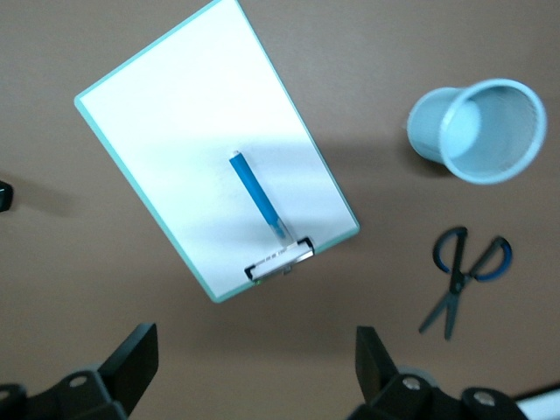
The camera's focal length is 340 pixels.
**Would nudging the camera rightward bring the pale blue cup closer to the middle of the view?**
Yes

**Which side edge of the frame is the pale blue cup closest to: left or right?**
Right

**If this photo were printed across a two-page spread, which page would the scissors be on, left or right?**
Right

